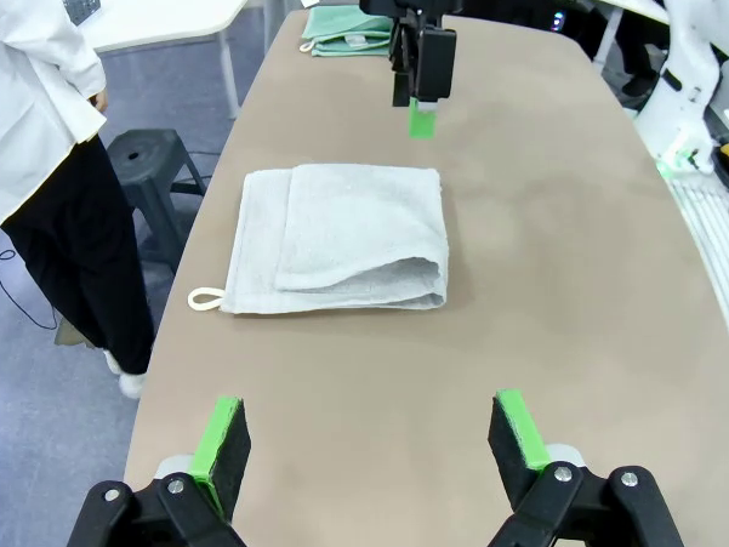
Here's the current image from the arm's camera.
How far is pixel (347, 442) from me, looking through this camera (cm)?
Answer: Around 31.5cm.
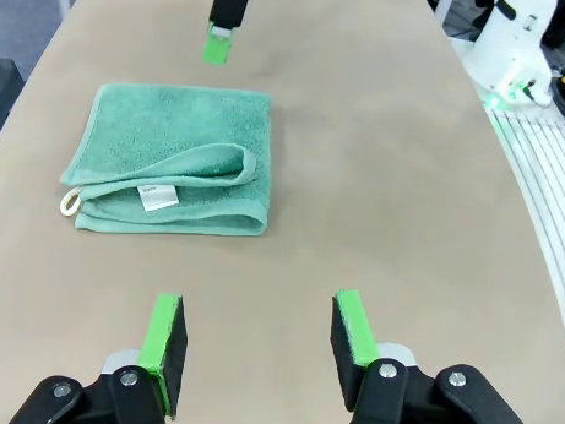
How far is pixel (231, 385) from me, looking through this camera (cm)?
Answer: Around 31.2cm.
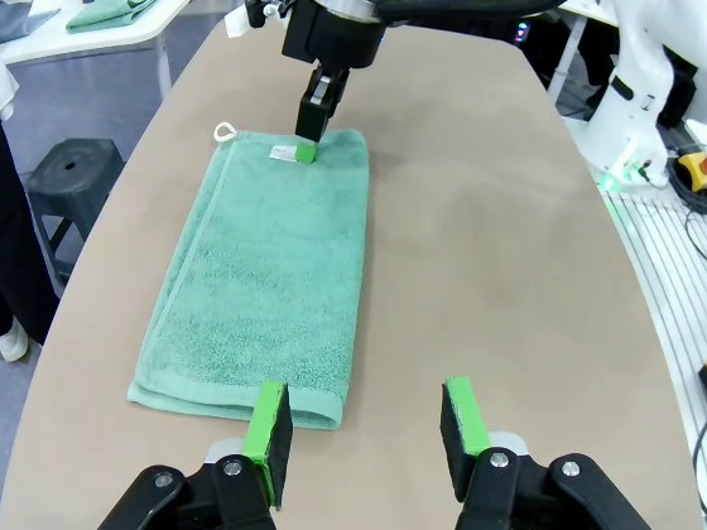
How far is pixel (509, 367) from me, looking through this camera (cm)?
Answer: Around 37.1cm.
